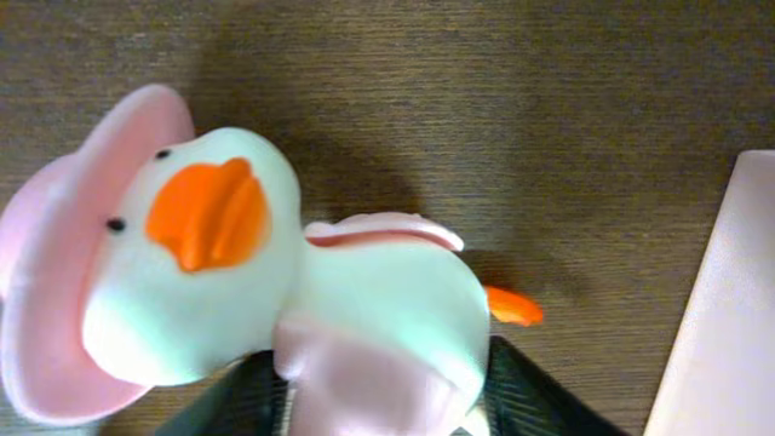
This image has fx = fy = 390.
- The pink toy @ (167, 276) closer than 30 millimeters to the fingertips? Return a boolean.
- False
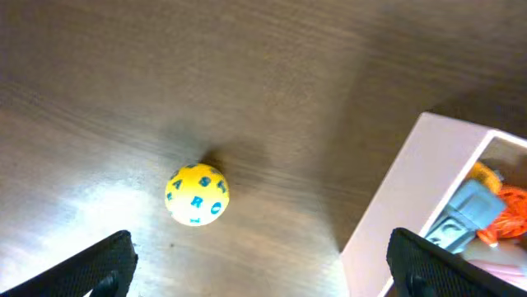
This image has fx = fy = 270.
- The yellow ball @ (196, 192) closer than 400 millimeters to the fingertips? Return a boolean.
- True
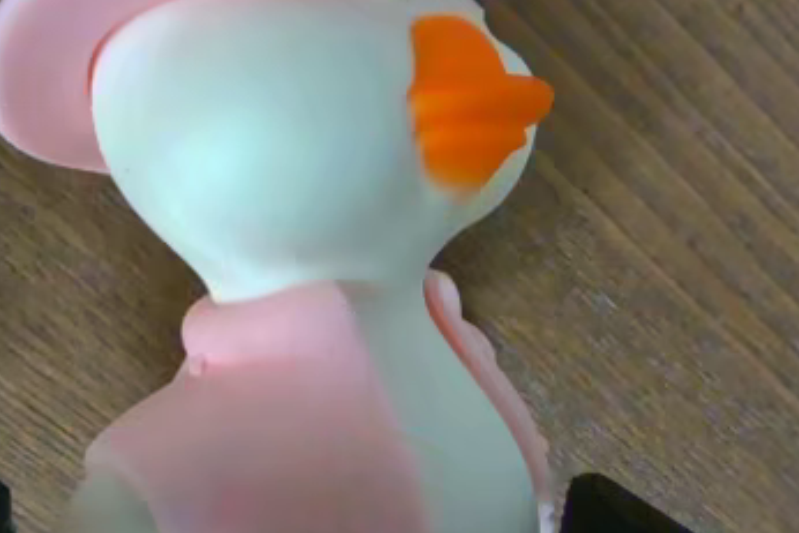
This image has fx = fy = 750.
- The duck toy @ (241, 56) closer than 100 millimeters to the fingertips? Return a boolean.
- True
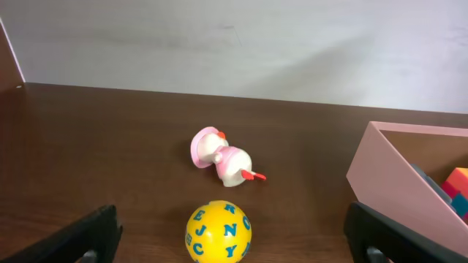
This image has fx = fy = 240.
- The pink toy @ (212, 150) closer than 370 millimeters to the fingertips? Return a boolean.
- True
